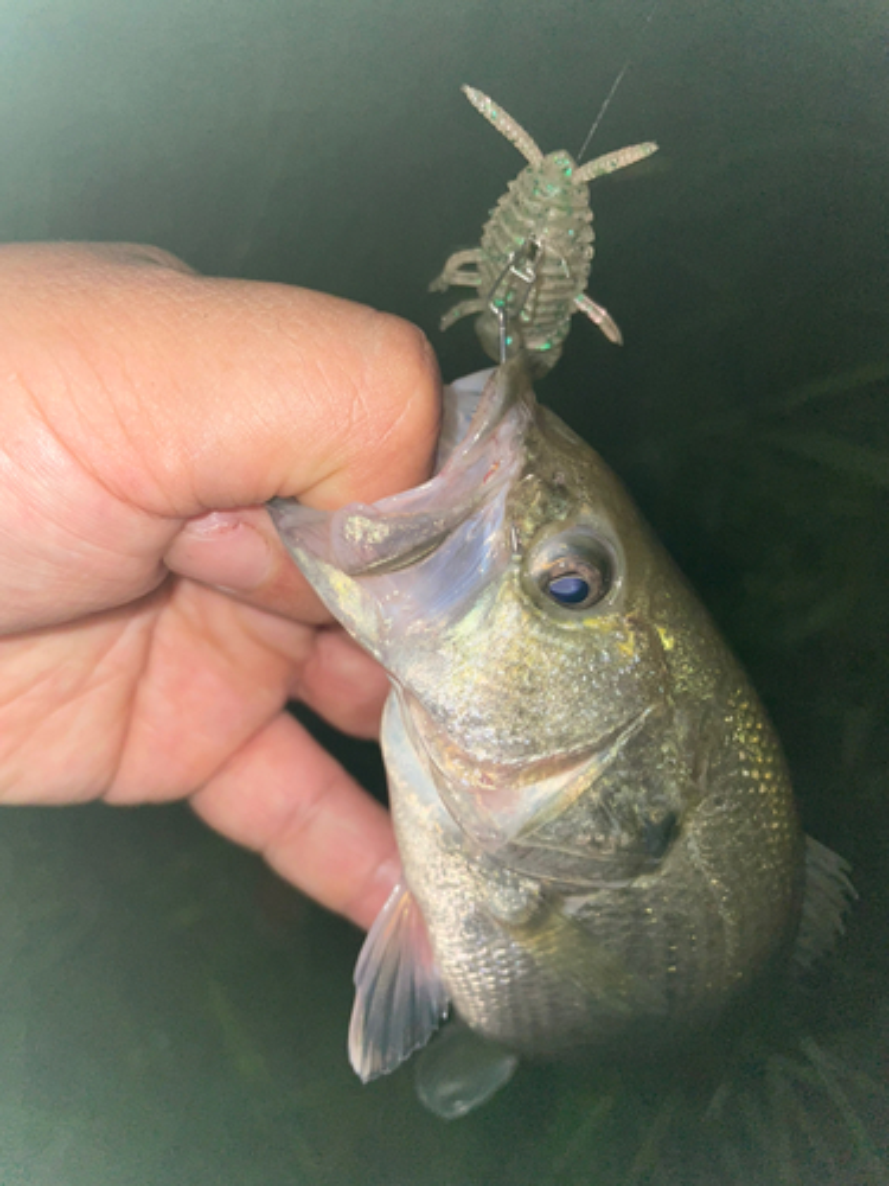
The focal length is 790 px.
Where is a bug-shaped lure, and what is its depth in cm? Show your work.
Position in the image: (534, 247)
Edge pixels: (532, 368), (551, 152)
Apparent size = √((551 − 532)² + (368 − 152)²) = 217 px
Actual size ≈ 4.6 cm
Distance from the camera = focal length × actual size ÷ apparent size = 790 × 4.6 ÷ 217 = 16.7 cm
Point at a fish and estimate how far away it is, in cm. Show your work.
Position in the image: (555, 764)
Edge pixels: (463, 380), (634, 1056)
Apparent size = √((634 − 463)² + (1056 − 380)²) = 697 px
Actual size ≈ 11.0 cm
Distance from the camera = focal length × actual size ÷ apparent size = 790 × 11.0 ÷ 697 = 12.5 cm
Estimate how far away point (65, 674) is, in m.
0.171
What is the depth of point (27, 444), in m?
0.106
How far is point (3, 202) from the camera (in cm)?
23.8
